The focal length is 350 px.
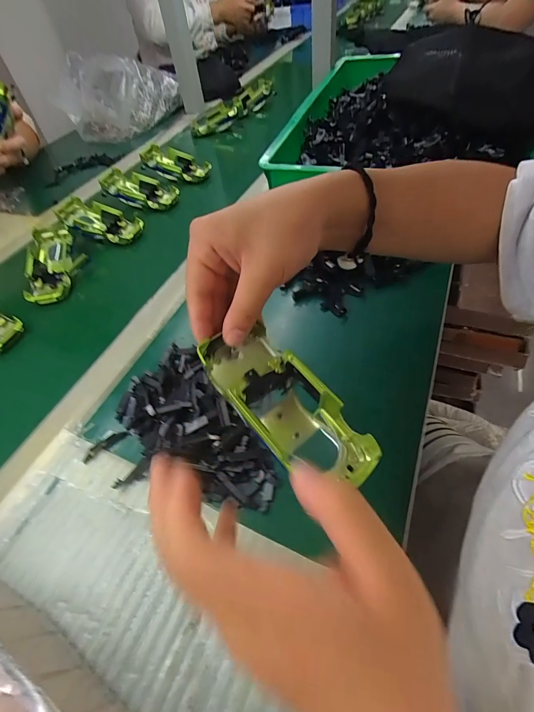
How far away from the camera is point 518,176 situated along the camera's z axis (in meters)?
0.268

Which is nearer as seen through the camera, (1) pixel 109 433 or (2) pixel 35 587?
(2) pixel 35 587

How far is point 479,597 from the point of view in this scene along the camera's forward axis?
202 mm

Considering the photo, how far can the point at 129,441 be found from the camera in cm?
31.9

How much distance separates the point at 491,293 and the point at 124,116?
0.908 m

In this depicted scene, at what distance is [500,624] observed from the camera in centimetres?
18.1

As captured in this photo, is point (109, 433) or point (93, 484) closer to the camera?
point (93, 484)

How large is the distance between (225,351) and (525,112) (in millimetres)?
557

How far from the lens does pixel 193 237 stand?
0.711ft

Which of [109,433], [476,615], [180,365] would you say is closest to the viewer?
[476,615]

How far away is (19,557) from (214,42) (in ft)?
5.225

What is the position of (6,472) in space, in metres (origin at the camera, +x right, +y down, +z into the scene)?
(-0.235, 0.105, 0.312)

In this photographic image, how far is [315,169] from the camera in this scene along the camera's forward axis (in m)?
0.441

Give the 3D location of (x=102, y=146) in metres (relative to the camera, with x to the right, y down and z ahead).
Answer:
(-0.396, -0.505, 0.835)

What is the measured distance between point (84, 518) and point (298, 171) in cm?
45.3

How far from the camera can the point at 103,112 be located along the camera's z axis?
766 mm

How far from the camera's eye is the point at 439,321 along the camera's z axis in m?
0.395

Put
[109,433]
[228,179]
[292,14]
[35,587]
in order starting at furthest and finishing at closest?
1. [292,14]
2. [228,179]
3. [109,433]
4. [35,587]

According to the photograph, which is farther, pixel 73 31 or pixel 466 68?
pixel 73 31

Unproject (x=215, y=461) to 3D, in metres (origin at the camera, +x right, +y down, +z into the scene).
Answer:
(-0.043, 0.088, 0.290)

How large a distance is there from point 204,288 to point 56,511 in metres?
0.224

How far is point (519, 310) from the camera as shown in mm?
318

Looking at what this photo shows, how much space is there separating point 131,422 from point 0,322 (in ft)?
0.871
